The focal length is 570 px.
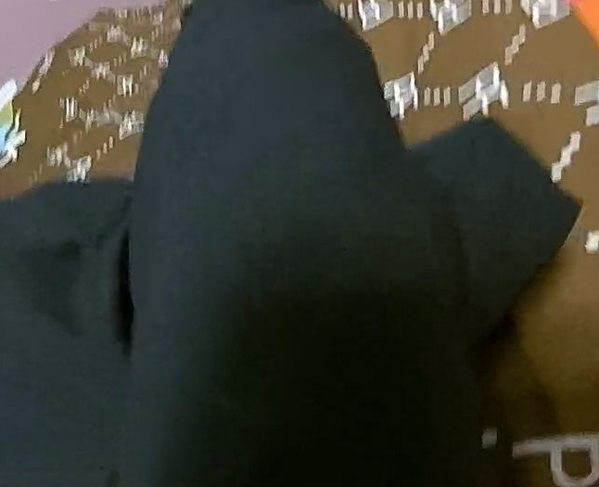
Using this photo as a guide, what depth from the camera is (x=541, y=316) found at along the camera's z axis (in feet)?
0.541

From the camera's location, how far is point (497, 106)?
25.6cm

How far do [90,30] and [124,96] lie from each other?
0.240 metres

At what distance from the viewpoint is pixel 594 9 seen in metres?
0.254

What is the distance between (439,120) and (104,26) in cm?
74.6

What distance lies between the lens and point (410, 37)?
34.6 cm

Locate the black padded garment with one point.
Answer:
(31,368)

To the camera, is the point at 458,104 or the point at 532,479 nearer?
the point at 532,479

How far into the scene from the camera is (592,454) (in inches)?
4.89

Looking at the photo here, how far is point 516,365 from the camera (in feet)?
0.513

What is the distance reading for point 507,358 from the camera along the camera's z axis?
15.9 centimetres

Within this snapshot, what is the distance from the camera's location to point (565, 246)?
180mm

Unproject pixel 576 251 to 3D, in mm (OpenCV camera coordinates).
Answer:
(94, 2, 177)

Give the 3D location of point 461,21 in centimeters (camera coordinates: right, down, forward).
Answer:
(10.0, -13.4, 31.9)

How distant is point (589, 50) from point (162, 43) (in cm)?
66.3

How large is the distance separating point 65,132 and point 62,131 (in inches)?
0.41
